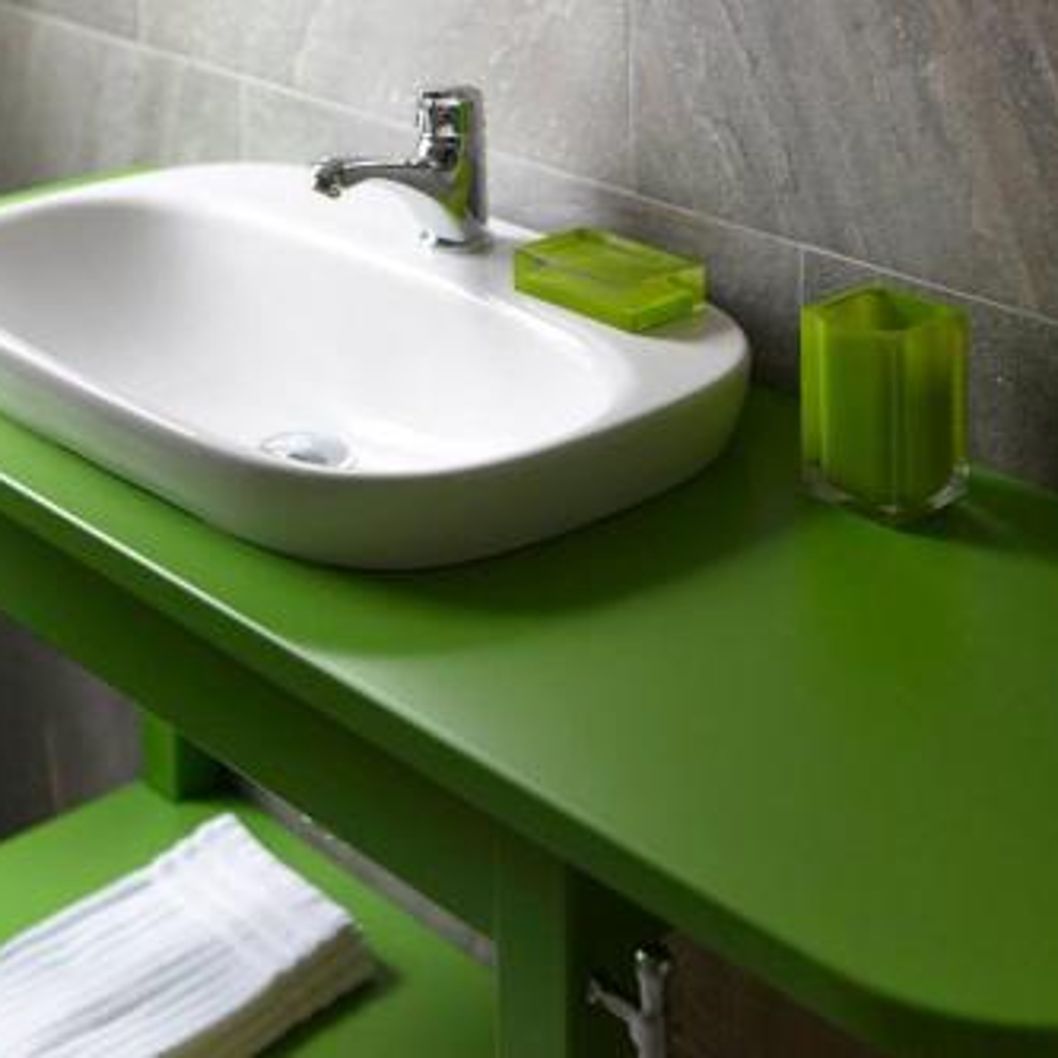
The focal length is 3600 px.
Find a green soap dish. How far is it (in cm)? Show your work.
Position in the image: (611, 278)
Opposite edges: (516, 262), (703, 297)
Size in the image = √((703 − 516)² + (297 − 262)²) = 190 px
Real size ≈ 9.4 cm
Distance from the camera = focal length × real size / size in the image = 3600 × 9.4 / 190 = 178.1 cm
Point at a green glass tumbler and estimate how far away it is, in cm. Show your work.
Position in the image: (884, 401)
Opposite edges: (872, 287), (894, 522)
Size in the image = √((894 − 872)² + (522 − 287)²) = 236 px
Real size ≈ 10.8 cm
Distance from the camera = focal length × real size / size in the image = 3600 × 10.8 / 236 = 164.7 cm
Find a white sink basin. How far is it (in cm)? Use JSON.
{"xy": [316, 363], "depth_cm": 186.5}
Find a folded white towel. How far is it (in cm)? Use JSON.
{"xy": [163, 964], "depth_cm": 199.3}
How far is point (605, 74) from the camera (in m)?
1.835
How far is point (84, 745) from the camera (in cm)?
238.1
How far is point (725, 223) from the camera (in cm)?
180.2
